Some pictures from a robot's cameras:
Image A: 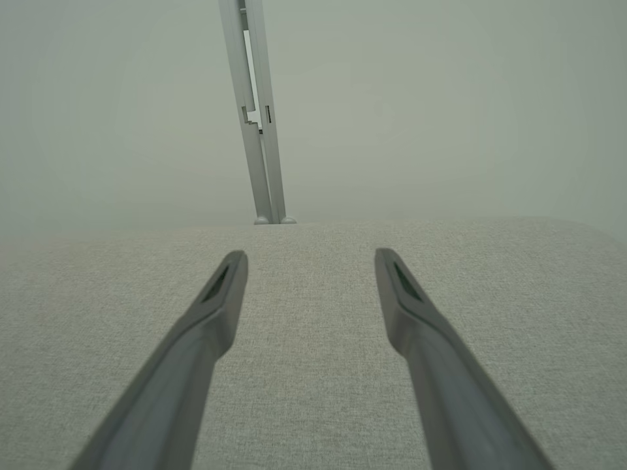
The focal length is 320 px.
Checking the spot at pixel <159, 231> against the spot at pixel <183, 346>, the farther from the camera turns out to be the spot at pixel <159, 231>.
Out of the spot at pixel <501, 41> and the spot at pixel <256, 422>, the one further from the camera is the spot at pixel <501, 41>.
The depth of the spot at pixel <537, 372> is 24 cm.
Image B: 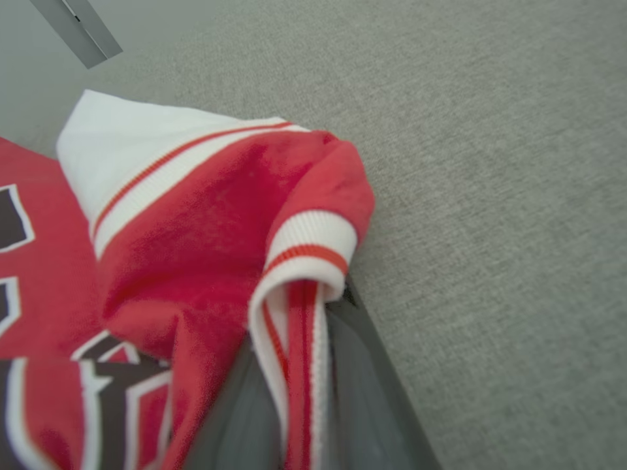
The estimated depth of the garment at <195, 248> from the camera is 9 cm.
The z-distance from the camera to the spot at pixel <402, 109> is 13 cm.
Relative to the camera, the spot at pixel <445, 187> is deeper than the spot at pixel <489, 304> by 2 cm.
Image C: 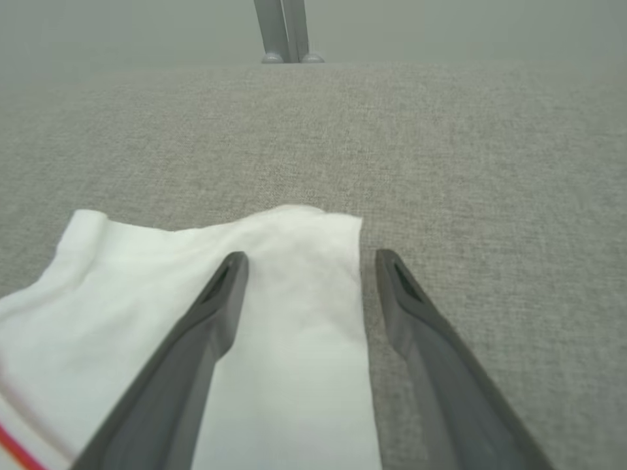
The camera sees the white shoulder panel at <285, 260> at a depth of 11 cm.
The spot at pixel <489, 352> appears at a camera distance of 10 cm.
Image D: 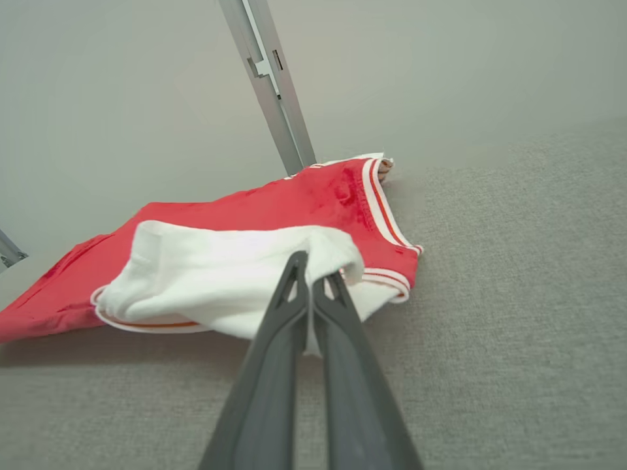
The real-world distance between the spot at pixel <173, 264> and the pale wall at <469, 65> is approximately 60 cm.
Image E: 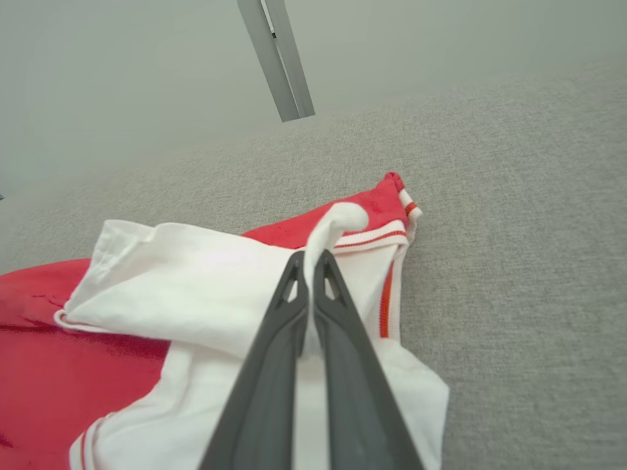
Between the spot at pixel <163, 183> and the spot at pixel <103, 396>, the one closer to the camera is the spot at pixel <103, 396>.
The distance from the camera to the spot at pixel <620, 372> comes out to 11 cm.
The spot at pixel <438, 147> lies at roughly 23 cm from the camera.
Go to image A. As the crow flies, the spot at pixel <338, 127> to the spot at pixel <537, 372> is 56 cm.
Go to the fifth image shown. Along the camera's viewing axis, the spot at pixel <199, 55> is 60 cm out.
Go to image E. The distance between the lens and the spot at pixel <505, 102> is 25 cm.
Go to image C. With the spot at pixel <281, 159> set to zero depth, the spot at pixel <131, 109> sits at 4 cm.
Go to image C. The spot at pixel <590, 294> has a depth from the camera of 11 cm.
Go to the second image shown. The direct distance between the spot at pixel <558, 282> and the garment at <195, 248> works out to 9 cm.
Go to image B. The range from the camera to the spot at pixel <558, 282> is 8 cm.
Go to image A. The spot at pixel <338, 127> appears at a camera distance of 68 cm.
